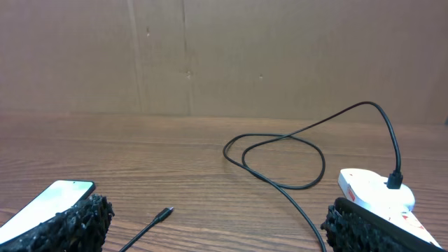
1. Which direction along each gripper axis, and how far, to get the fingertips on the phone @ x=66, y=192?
Left: 25.7 centimetres, then down: 18.3 centimetres, then forward: 21.7 centimetres
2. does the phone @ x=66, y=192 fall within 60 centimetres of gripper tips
Yes
